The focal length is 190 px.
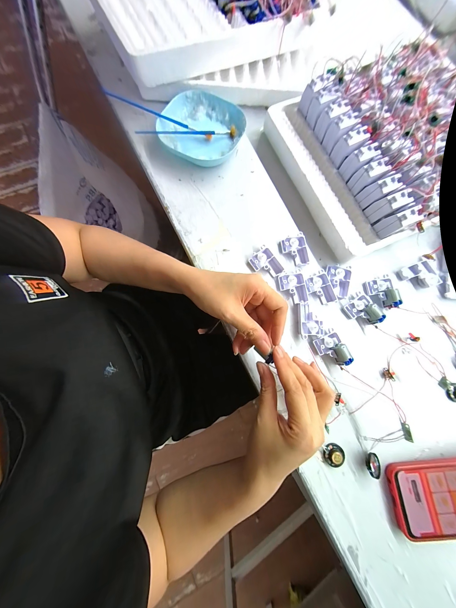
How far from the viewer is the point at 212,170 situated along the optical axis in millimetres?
323

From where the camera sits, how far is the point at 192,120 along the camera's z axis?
1.126 ft

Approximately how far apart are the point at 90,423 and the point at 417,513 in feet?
1.276

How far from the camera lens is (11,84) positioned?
136.3 cm

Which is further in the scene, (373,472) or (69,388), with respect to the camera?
(373,472)

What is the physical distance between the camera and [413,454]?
255 millimetres

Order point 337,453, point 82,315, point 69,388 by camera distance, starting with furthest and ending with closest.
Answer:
point 337,453, point 82,315, point 69,388

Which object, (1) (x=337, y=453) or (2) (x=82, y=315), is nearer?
(2) (x=82, y=315)

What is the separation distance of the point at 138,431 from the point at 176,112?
493mm

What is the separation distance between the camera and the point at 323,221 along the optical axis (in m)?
0.291

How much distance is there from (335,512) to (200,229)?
1.373ft

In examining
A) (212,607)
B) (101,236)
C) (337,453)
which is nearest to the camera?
(337,453)

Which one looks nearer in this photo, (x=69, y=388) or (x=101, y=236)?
(x=69, y=388)

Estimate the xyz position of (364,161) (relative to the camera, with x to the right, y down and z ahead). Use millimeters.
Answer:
(192, -200, 270)

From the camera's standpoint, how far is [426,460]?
250 mm

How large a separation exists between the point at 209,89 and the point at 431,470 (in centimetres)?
64.1

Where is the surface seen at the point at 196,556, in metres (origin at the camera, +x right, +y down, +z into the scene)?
(-0.038, 0.310, 0.236)

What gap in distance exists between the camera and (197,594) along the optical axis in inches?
30.27

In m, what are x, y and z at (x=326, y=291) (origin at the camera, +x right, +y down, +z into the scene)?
(0.146, -0.018, 0.286)

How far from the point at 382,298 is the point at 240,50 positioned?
0.460 meters

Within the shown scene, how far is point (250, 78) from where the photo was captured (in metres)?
0.356

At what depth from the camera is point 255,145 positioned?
1.136ft

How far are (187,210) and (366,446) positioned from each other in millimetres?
417
